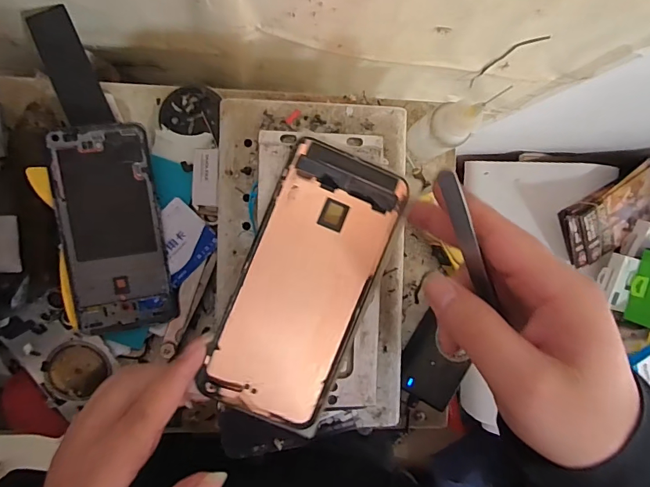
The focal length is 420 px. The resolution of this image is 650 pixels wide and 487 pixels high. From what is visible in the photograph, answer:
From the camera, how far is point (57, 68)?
0.349 metres

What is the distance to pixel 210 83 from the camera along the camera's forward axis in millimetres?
476

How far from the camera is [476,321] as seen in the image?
188 mm

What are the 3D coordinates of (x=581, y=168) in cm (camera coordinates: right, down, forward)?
(52.2, -15.5, 84.5)

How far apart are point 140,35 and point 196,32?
5.5 centimetres

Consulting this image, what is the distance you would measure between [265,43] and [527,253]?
32.6 centimetres

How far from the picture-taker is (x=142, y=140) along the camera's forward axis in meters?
0.331

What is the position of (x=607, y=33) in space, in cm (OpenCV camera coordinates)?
(25.2, -18.8, 36.7)

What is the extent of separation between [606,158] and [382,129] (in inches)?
30.16

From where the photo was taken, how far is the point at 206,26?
14.59 inches

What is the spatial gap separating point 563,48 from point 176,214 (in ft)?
1.295

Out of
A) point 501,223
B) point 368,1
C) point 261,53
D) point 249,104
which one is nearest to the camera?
point 501,223

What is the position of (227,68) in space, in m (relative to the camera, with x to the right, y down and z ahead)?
(-0.107, -0.193, 0.454)

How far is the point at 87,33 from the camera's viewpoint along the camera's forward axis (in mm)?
381

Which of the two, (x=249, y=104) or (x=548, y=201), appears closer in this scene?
(x=249, y=104)

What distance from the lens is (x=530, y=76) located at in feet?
1.526

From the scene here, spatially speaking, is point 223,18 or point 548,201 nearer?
point 223,18

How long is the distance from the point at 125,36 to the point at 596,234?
83.1 cm

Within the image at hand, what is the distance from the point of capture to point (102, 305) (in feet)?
1.107

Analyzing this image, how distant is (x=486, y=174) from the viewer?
888 mm

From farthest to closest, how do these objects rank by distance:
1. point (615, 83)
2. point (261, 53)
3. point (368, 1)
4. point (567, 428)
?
point (615, 83) → point (261, 53) → point (368, 1) → point (567, 428)
